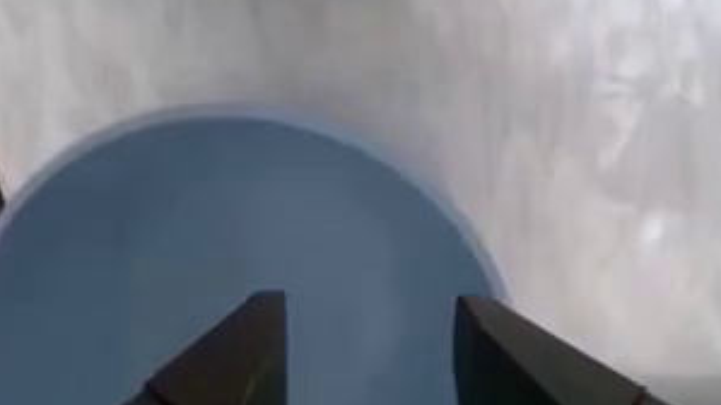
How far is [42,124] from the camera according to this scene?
261 mm

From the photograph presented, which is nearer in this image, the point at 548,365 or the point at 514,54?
the point at 548,365

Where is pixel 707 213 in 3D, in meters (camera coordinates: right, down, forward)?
(0.116, 0.004, 0.272)

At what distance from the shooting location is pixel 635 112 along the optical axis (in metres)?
0.263

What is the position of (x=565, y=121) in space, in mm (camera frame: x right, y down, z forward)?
(67, -27, 263)

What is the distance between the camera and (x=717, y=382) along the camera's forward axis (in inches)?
11.32

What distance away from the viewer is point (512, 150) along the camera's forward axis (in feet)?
0.869

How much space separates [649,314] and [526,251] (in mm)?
49

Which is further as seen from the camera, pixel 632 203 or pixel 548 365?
pixel 632 203

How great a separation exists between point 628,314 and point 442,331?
7.0cm

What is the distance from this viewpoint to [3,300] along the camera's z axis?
0.204 meters

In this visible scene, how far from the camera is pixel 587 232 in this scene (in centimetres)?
27.3

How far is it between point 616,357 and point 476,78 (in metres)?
0.112

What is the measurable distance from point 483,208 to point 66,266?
0.453ft

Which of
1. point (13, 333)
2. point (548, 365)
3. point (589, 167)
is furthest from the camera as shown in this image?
point (589, 167)

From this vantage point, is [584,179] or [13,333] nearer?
[13,333]

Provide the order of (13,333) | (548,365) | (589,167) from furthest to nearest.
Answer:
(589,167), (13,333), (548,365)

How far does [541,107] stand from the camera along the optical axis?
26.1 centimetres

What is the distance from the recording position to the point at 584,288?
10.94 inches

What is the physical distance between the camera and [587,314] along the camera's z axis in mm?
280

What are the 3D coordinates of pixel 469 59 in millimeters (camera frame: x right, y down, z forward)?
(35, -47, 257)

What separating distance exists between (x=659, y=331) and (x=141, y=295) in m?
0.181
